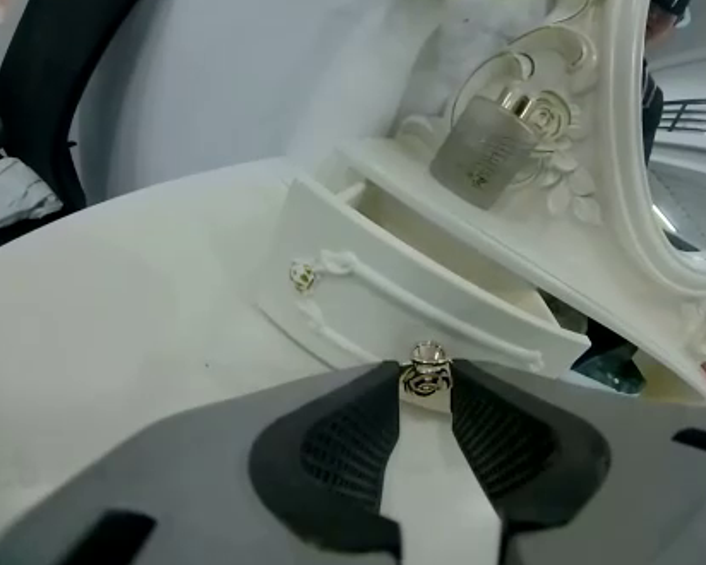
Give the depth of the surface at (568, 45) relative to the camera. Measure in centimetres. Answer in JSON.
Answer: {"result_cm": 12.3}
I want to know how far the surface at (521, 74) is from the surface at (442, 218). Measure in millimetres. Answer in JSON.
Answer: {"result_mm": 189}
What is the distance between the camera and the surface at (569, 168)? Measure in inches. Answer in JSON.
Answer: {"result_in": 7.5}
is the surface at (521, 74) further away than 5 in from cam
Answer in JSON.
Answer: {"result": true}
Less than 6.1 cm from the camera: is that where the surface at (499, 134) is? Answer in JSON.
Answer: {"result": false}
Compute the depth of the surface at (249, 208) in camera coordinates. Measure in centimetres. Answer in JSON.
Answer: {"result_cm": 22.3}
